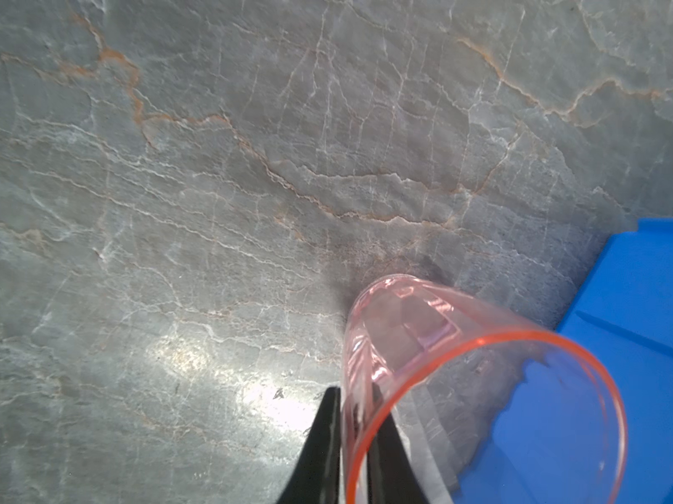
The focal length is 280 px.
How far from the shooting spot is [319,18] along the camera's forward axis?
0.135 metres

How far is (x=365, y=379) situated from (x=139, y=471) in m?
0.140

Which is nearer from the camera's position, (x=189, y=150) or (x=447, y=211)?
(x=189, y=150)

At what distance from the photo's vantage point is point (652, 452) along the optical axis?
0.368 feet

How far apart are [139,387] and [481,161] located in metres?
0.217

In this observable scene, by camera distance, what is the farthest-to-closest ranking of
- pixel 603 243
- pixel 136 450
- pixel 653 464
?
1. pixel 603 243
2. pixel 136 450
3. pixel 653 464

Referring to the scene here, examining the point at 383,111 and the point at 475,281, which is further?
the point at 475,281

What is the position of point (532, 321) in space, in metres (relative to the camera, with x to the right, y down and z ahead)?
(0.127, 0.042, 0.176)

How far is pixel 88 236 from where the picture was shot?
0.453ft

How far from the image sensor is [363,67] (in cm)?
14.1

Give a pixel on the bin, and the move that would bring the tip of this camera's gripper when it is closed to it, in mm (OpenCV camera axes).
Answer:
(663, 332), offset (152, -12, 31)

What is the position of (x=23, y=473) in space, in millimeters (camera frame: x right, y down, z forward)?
(-154, 102, 152)

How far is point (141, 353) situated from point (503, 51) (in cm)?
24.5

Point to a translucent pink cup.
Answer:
[423, 340]

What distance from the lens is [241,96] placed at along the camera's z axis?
0.448 ft

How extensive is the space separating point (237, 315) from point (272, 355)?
2.8cm

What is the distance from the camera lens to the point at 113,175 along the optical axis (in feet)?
0.444

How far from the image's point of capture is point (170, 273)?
0.146 meters

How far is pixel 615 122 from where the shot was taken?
0.541 feet
